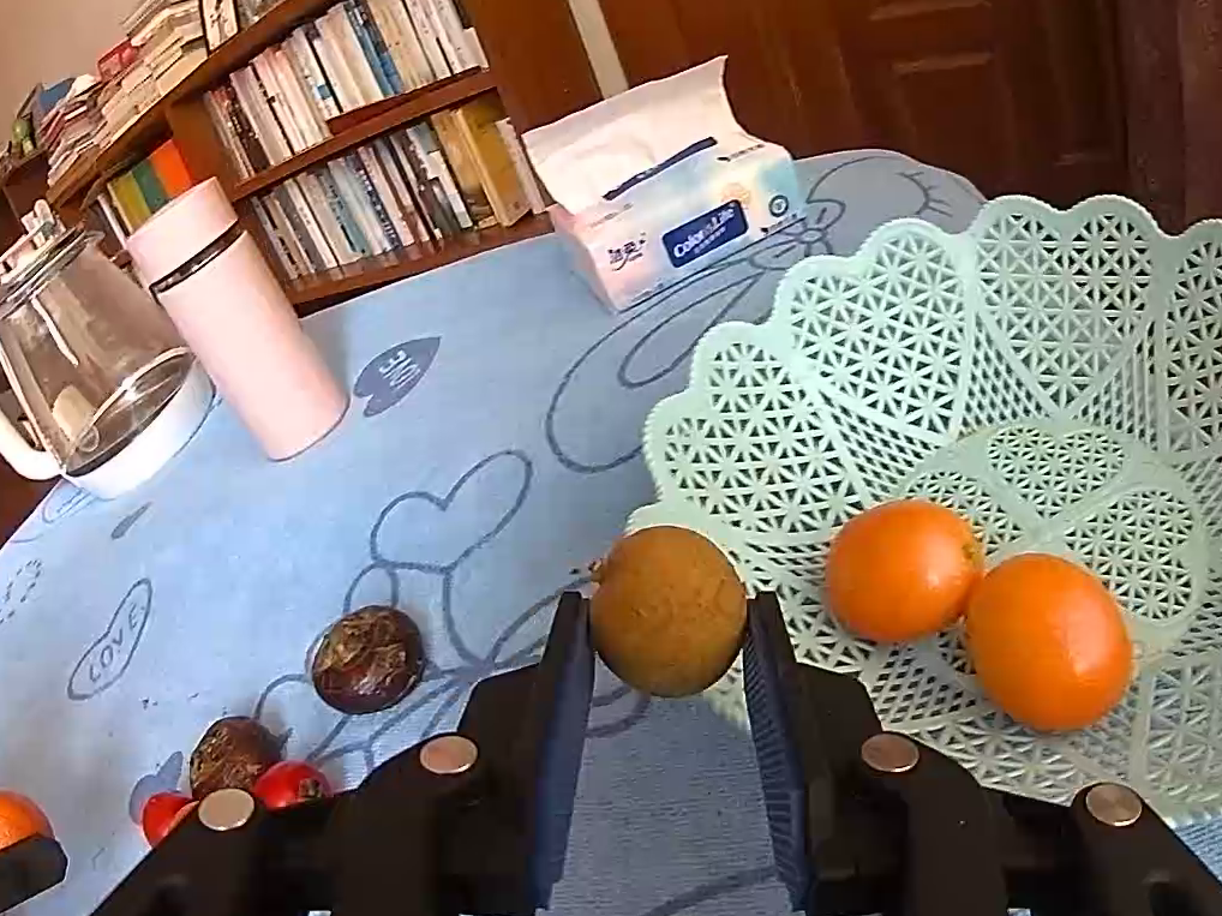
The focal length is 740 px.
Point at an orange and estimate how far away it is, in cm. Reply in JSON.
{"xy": [1046, 633], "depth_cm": 14.1}
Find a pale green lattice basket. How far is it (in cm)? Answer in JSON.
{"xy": [1133, 400], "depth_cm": 21.2}
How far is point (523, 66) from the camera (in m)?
0.981
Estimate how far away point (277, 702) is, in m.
0.245
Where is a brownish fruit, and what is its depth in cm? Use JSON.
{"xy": [666, 606], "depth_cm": 10.9}
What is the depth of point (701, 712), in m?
0.196
